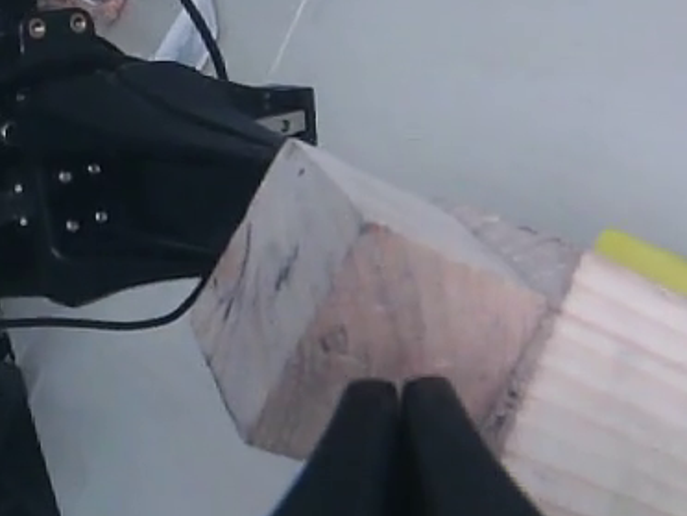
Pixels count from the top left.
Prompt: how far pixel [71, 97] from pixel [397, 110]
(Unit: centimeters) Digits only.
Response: 40.5

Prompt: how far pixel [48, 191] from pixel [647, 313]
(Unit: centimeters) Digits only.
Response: 15.2

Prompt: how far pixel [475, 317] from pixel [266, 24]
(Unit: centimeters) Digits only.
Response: 79.1

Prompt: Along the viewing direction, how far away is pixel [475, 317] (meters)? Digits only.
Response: 0.148

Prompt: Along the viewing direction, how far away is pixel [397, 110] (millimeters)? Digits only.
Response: 619

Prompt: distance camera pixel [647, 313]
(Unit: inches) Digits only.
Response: 6.2

